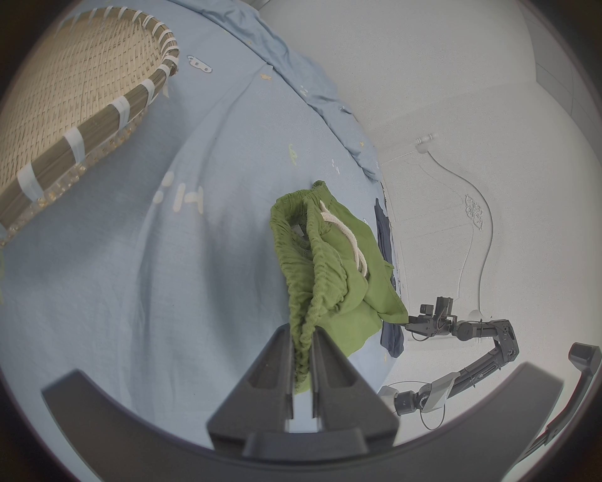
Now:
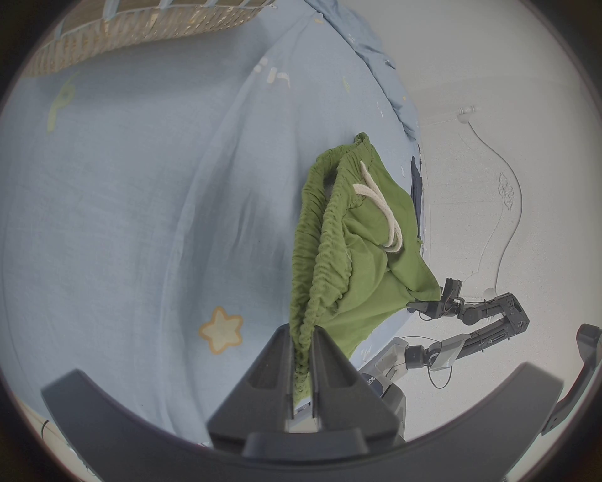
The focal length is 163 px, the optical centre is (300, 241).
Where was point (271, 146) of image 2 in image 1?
[187, 296]
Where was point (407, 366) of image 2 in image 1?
[399, 413]
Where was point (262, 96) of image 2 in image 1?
[169, 231]
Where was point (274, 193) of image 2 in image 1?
[199, 348]
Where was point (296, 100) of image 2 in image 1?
[217, 213]
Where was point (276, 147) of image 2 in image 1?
[193, 295]
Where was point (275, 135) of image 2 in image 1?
[190, 279]
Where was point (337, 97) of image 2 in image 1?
[278, 178]
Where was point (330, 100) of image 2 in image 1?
[267, 189]
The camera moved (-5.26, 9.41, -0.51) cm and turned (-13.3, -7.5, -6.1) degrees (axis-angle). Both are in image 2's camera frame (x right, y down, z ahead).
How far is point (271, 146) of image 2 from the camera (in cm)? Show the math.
Match in image 1: (187, 296)
Lens distortion: too large to triangulate
Depth by eye ≈ 13.4 cm
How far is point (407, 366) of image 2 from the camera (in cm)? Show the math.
Match in image 1: (399, 413)
Lens distortion: too large to triangulate
Depth by eye ≈ 41.2 cm
